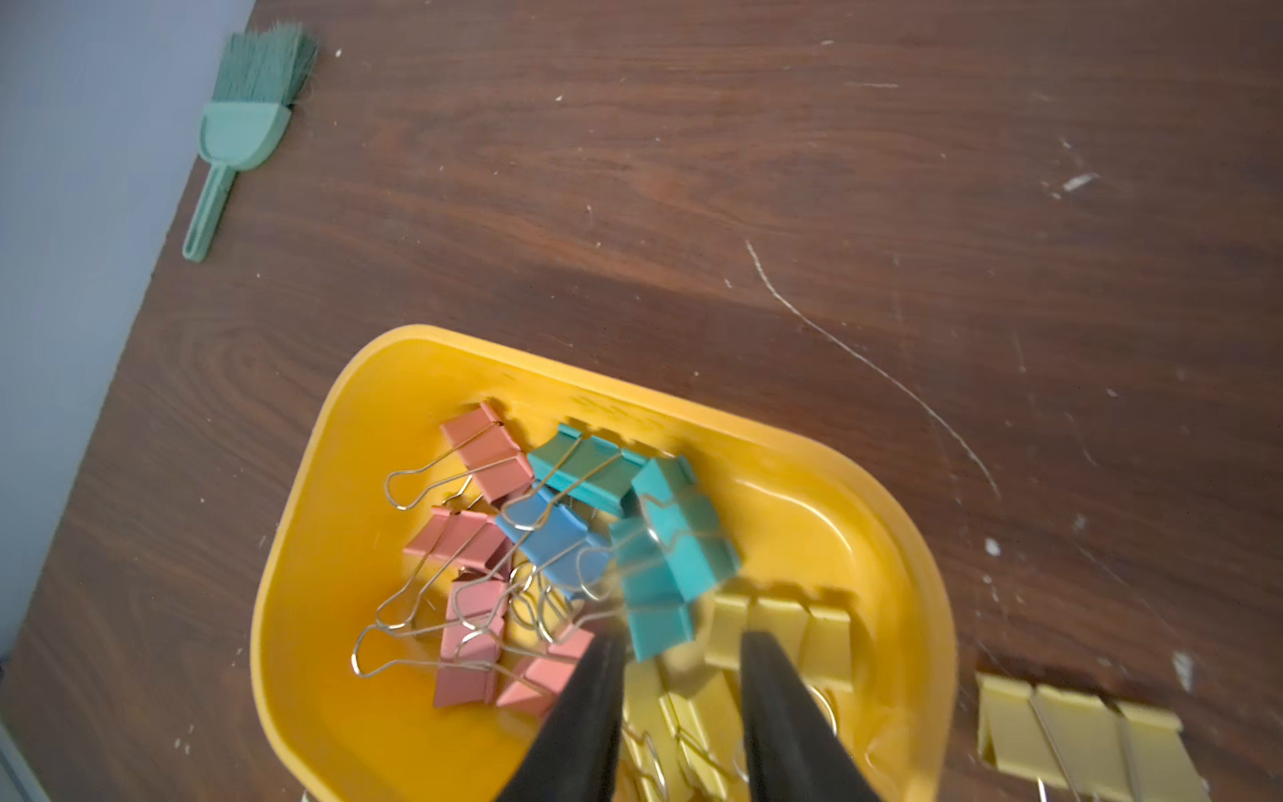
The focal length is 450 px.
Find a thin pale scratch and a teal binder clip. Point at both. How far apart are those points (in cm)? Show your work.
Thin pale scratch: at (782, 299), depth ≈ 20.7 cm
Teal binder clip: at (581, 463), depth ≈ 21.0 cm
Difference across the image ≈ 11.7 cm
Depth difference = 21.0 − 20.7 = 0.3 cm
Total distance = √(difference across the image² + depth difference²) = √(11.7² + 0.3²) = 11.7 cm
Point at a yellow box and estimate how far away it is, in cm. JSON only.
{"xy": [817, 524], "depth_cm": 18.1}
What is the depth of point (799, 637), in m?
0.173
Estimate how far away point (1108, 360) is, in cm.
16.2
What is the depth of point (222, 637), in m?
0.292
